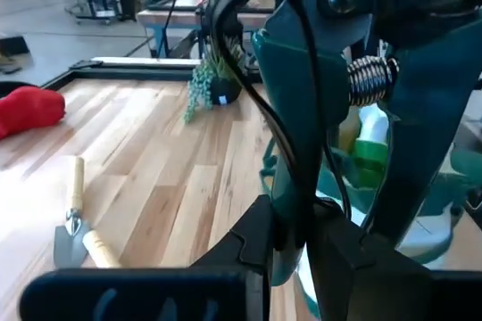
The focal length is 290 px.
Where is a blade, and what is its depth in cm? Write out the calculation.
Location: (69, 251)
Edge pixels: (54, 244), (83, 244)
Size in the image = 83 - 54 = 29 px
Physical size: about 3.1 cm
Depth = focal length * physical size / size in the image = 290 * 3.1 / 29 = 31.0 cm
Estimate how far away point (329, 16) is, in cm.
7.0
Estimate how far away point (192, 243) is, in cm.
31.3
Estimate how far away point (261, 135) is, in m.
0.512
